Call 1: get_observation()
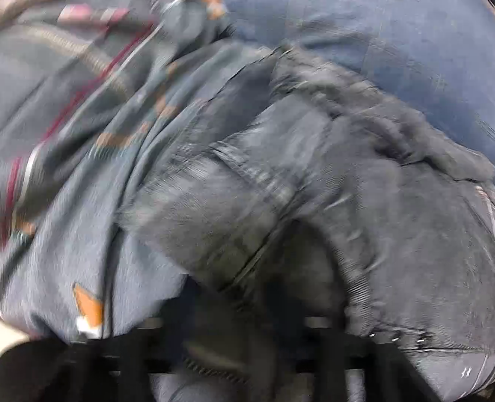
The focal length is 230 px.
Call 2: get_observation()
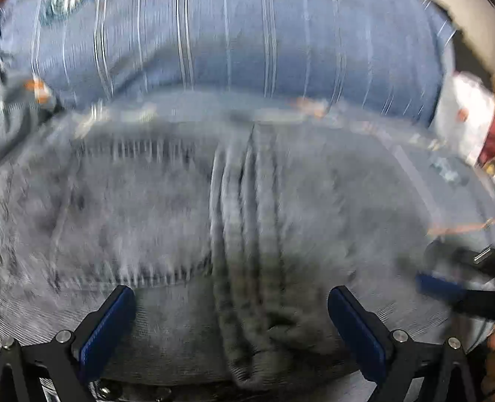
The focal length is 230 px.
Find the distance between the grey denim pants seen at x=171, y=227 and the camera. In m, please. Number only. 0.144
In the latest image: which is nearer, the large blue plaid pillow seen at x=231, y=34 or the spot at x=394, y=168 spot at x=394, y=168
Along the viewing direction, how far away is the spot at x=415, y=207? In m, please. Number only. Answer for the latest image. 0.214
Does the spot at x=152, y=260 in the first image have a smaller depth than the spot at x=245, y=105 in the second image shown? Yep
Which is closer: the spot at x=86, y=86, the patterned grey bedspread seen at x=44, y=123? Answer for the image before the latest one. patterned grey bedspread seen at x=44, y=123
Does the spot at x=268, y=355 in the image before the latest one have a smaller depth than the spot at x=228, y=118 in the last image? Yep
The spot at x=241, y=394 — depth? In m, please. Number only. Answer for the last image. 0.093
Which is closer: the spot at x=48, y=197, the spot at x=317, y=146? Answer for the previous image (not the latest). spot at x=48, y=197
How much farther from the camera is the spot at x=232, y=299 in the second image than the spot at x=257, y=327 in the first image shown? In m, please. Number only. 0.029
